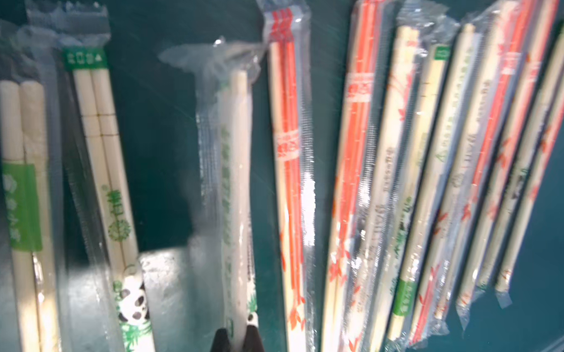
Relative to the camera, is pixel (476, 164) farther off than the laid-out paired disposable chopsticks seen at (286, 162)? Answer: Yes.
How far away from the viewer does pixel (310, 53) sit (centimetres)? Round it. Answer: Approx. 12 cm.
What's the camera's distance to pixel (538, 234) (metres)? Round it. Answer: Approx. 0.32 m.
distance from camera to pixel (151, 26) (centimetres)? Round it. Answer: Approx. 8 cm.
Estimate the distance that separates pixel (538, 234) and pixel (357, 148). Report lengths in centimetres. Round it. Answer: Approx. 28 cm.
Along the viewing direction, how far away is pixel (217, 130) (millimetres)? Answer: Approx. 105 mm.
